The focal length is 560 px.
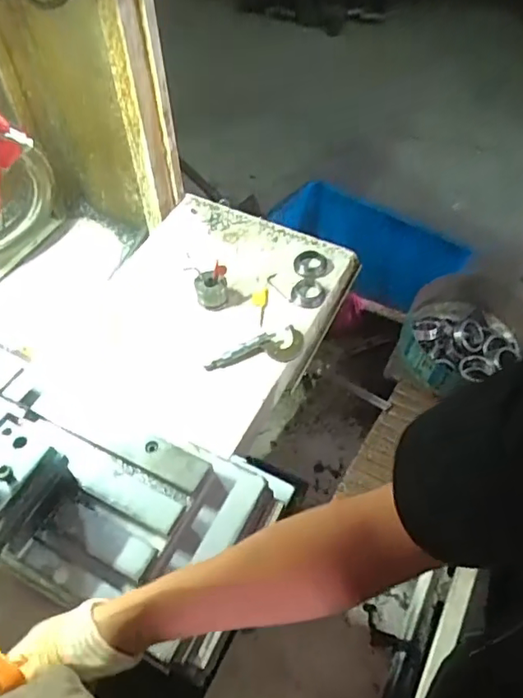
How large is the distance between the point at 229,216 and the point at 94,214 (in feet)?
1.524

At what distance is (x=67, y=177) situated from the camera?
4.098ft

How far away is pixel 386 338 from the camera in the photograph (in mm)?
1043

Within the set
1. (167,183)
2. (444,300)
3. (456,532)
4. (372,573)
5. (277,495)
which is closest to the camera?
(456,532)

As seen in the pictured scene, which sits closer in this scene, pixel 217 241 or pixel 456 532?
pixel 456 532

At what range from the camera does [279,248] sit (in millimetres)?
914

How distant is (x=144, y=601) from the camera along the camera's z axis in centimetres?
46.0

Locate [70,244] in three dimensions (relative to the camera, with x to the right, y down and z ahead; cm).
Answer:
(-41.3, -22.5, 120.1)

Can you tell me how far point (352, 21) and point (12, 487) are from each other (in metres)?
1.501

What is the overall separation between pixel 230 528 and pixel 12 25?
944 millimetres

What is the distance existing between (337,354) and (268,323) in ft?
0.872

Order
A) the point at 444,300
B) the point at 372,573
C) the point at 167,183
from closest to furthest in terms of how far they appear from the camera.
the point at 372,573
the point at 444,300
the point at 167,183

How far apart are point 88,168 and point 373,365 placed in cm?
74.3

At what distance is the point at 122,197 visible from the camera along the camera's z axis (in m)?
1.197

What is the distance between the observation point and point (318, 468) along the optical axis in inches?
36.81

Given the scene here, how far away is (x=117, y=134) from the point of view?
1.065 meters

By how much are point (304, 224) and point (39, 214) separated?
83.3 cm

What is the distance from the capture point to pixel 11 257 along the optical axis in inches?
43.50

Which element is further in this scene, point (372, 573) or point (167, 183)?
point (167, 183)

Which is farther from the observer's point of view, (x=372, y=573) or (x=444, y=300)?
(x=444, y=300)

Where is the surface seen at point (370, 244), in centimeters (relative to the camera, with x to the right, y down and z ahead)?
(32.3, -31.1, 165.0)

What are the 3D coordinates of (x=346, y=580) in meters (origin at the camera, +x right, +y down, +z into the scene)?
(0.068, 0.185, 0.445)

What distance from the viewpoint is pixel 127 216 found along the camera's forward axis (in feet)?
4.060
